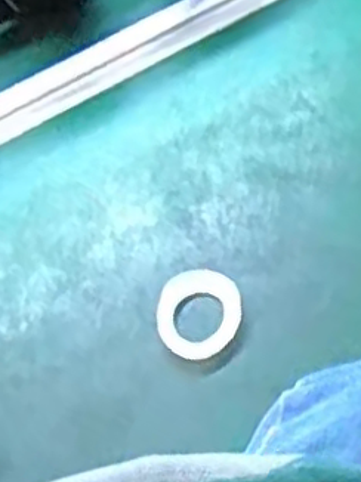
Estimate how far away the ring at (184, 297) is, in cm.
59.6
